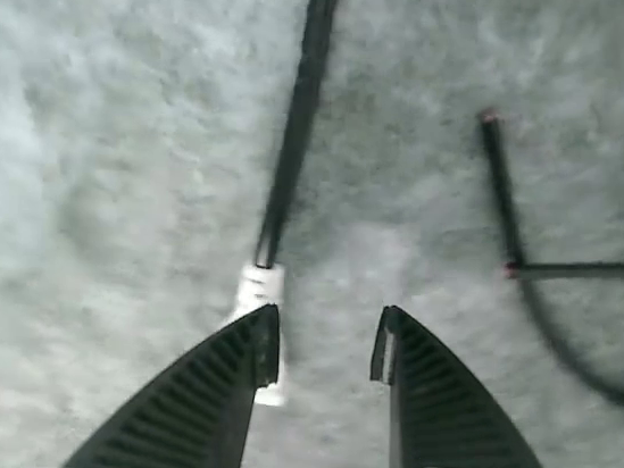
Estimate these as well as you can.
The camera sees the spot at pixel 299,89 at a depth of 115 millimeters.
The picture puts the spot at pixel 525,174 at a depth of 123 millimeters.
The spot at pixel 447,41 has a depth from the camera of 110 millimeters.
Looking through the camera, the spot at pixel 532,124 is about 118 millimeters away.
From the lens, the spot at pixel 306,401 is about 159 millimeters away.
From the lens, the spot at pixel 140,332 is about 149 millimeters away.
In camera coordinates, the spot at pixel 612,59 has a depth of 111 millimeters.
The 3D distance between the spot at pixel 447,41 and the spot at pixel 299,89 comes to 33 millimeters.
